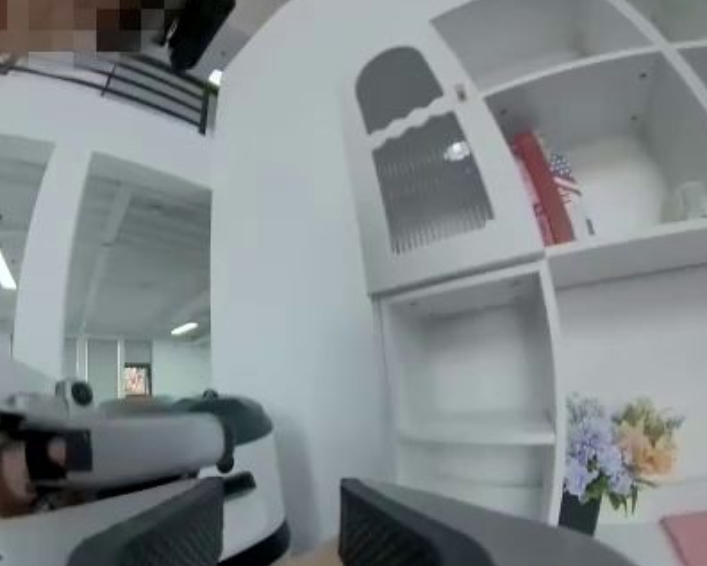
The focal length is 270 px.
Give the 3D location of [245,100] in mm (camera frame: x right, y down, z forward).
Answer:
(-635, -1237, 1586)

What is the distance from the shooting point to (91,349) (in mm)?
3736

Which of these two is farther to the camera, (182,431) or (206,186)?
(206,186)

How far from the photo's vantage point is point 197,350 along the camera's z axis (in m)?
5.46

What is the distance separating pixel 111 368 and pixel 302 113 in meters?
6.00

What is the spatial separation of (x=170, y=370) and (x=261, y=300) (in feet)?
18.25

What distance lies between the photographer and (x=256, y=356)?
1061 mm

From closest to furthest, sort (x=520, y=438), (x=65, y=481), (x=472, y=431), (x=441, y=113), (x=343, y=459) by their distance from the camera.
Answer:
(x=65, y=481), (x=520, y=438), (x=472, y=431), (x=441, y=113), (x=343, y=459)

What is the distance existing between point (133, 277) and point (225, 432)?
3.37m

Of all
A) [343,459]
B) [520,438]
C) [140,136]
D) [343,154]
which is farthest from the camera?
[140,136]

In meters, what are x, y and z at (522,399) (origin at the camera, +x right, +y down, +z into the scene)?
(0.381, 0.232, 0.537)

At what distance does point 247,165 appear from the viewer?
4.546ft

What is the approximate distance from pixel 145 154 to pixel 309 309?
1365 mm

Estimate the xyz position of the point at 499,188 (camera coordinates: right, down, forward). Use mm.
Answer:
(229, -151, 420)

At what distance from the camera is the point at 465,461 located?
1.803ft

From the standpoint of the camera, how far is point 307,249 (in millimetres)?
1009

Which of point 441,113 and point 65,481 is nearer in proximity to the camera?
point 65,481

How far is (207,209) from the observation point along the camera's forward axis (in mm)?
1809

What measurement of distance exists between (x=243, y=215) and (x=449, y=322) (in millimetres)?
1111

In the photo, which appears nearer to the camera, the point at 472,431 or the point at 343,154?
the point at 472,431

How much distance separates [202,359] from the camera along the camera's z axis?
546.7cm

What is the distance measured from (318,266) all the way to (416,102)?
0.59 m

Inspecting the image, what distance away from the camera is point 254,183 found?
1311 millimetres
